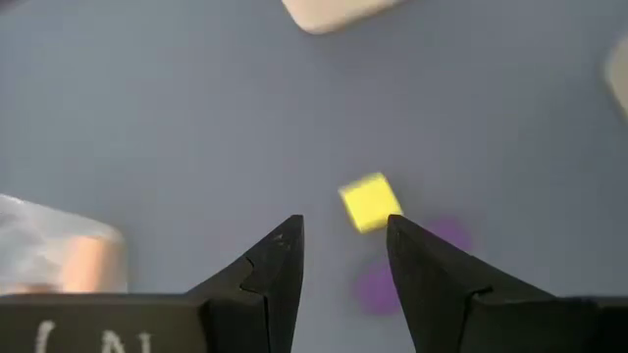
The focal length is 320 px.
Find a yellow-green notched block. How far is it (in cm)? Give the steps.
Position in the image: (367, 195)
Edges: (360, 180), (381, 225)
Size in pixels = √((381 − 360)² + (225 − 180)²) = 50 px
Actual size ≈ 3.1 cm
Depth = focal length × actual size ÷ size in pixels = 320 × 3.1 ÷ 50 = 19.8 cm
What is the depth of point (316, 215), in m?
0.223
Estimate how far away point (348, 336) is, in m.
0.197
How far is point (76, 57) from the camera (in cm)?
33.3
